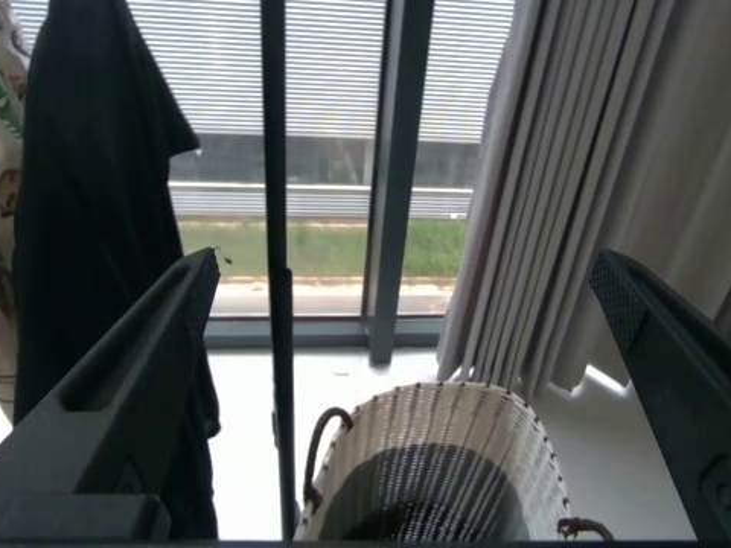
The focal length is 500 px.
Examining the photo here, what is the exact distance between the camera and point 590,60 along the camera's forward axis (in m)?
1.071

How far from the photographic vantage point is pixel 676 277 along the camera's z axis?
1.363 metres

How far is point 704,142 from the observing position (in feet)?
3.972

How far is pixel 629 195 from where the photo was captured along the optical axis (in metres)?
1.202

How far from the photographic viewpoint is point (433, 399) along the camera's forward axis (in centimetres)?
85.1

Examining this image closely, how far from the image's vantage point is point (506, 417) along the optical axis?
0.847 meters

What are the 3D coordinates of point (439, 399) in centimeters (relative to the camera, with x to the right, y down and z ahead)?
(12.7, 21.6, 85.3)

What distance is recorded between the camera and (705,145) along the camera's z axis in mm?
1213

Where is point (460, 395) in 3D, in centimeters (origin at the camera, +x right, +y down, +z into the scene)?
(16.3, 20.8, 84.9)

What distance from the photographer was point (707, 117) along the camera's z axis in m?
1.186

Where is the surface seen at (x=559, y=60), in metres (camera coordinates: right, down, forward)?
(0.425, -0.469, 1.075)

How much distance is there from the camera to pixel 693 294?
140.3cm
